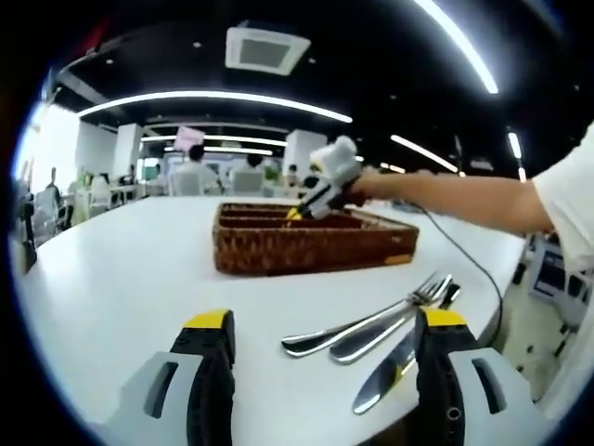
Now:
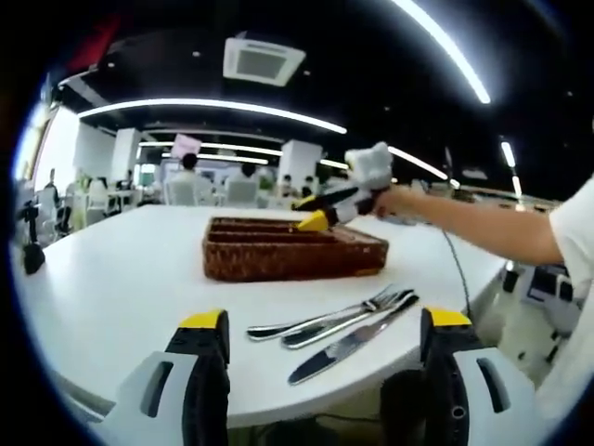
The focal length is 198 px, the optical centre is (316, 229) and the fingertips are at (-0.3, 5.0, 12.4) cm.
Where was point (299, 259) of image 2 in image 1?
[330, 247]
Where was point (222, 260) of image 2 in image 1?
[238, 250]
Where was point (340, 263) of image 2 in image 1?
[371, 251]
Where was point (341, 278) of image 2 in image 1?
[372, 268]
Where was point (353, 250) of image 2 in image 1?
[385, 236]
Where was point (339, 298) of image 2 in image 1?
[376, 292]
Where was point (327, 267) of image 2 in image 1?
[359, 255]
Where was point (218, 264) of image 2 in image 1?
[233, 254]
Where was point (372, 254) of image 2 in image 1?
[403, 240]
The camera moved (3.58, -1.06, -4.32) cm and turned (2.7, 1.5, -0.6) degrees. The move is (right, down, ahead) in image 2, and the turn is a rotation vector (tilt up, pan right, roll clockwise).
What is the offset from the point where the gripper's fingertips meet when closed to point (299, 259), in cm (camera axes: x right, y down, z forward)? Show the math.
Match in image 1: (330, 247)
Lens distortion: small
Corrected for the turn = (330, 247) rotated by (-2.7, -1.5, 0.6) degrees = (325, 257)
Shift in x = 325 - 299 = 26 px
Pixels from centre = 325 - 316 = 9 px
Depth = (focal length * move right - pixels from centre * move ahead) / shift = (198 * 3.58 - 9 * (-4.32)) / 26 = (708.84 - (-38.88)) / 26 = 747.72 / 26 = 28.8 cm
Right of the camera = (x - centre x) * depth / focal length = (299 - 316) * 28.8 / 198 = -2.5 cm
Down from the camera = (y - centre y) * depth / focal length = (259 - 229) * 28.8 / 198 = 4.4 cm
Offset = (right, down, depth) - fingertips = (-2.5, 4.4, 28.8) - (-0.3, 5.0, 12.4) = (-2.2, -0.6, 16.4) cm
Between the fingers? no
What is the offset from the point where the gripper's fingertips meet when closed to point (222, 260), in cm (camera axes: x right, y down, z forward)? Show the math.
Match in image 1: (238, 250)
Lens distortion: small
Corrected for the turn = (238, 250) rotated by (-2.7, -1.5, 0.6) degrees = (231, 259)
Shift in x = 231 - 222 = 9 px, too small to triangulate
Depth: about 24.3 cm
Right of the camera: about -12.7 cm
Down from the camera: about 4.3 cm
Offset = (right, down, depth) - fingertips = (-12.7, 4.3, 24.3) - (-0.3, 5.0, 12.4) = (-12.4, -0.7, 11.9) cm
Between the fingers? no
